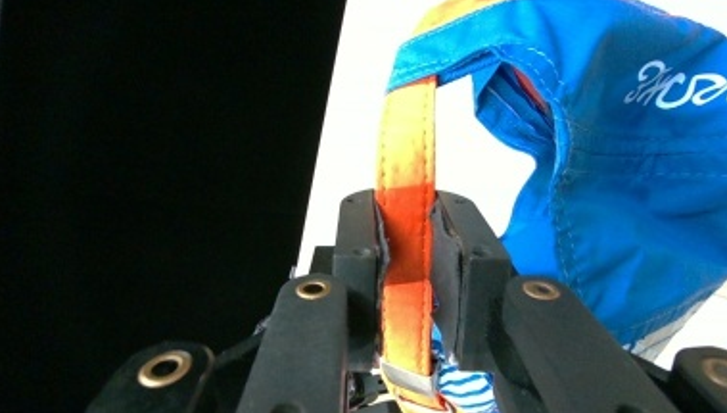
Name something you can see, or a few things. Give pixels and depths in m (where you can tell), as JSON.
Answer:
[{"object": "orange strap", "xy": [407, 160], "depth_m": 0.103}, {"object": "blue cap fabric", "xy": [624, 160]}]

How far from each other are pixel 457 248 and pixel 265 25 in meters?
1.210

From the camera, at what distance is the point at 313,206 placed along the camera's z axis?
60.6cm

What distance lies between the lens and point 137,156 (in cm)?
102.7

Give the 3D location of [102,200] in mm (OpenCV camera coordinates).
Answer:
(-627, -14, 1004)

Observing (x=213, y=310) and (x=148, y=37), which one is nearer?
(x=148, y=37)

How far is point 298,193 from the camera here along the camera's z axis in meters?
1.311

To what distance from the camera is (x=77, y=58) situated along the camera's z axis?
0.913 metres

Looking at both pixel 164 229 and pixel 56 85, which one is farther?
pixel 164 229

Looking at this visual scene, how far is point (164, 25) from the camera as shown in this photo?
998mm

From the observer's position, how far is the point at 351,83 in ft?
1.841

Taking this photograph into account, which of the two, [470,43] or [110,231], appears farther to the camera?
[110,231]

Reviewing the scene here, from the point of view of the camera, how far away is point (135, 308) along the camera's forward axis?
1.105 m

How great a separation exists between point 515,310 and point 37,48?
1.126m

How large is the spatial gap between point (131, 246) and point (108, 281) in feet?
0.326

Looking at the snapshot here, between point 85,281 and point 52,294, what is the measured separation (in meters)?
0.068

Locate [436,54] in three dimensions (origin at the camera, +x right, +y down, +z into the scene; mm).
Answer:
(18, -38, 103)

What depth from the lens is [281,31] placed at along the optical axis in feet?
3.839
